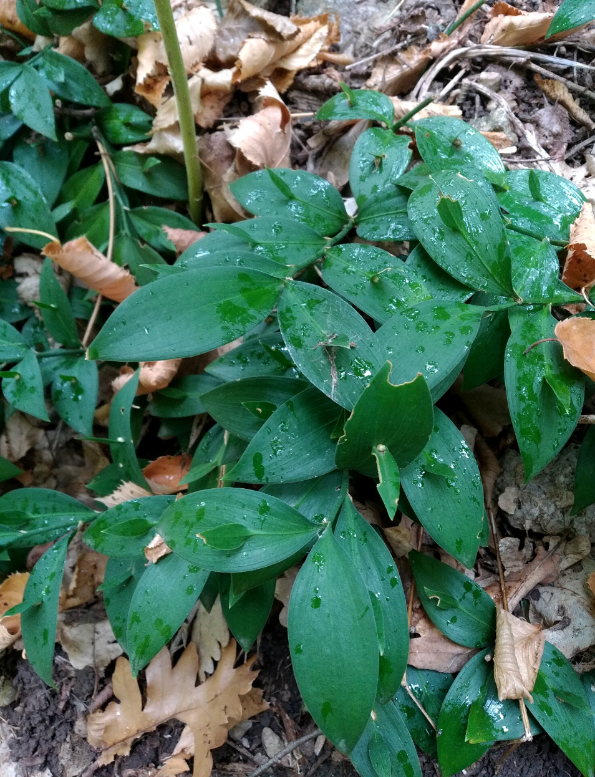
- closer to viewer the pale dried leaf fragment at (516, 656) vs the green leaf at (328, 646): The green leaf.
- d_depth(the point at (441, 108), the point at (491, 643)): 3 inches.
- lens-to-point at (267, 180) distance: 13 inches.
- the point at (577, 92) camera depth: 15 inches.
- estimated 3D distance, the point at (267, 180) to the green leaf at (328, 646): 10 inches.
